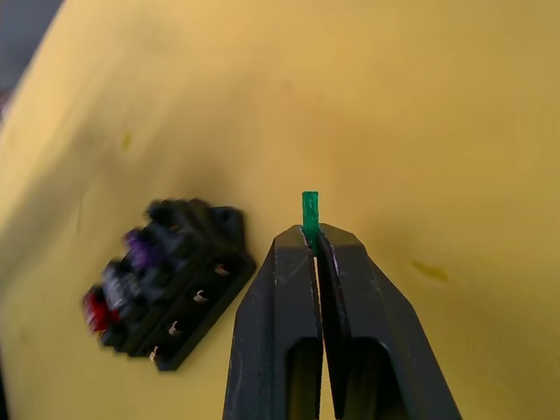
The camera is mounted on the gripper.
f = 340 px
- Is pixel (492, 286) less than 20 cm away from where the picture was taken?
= Yes
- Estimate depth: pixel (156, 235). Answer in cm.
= 13.9
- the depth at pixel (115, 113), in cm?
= 26.2
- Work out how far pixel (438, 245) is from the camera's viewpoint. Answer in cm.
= 10.0
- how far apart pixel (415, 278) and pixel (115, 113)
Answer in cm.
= 25.0
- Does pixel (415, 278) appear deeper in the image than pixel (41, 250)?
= No
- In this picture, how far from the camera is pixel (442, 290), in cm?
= 9.6
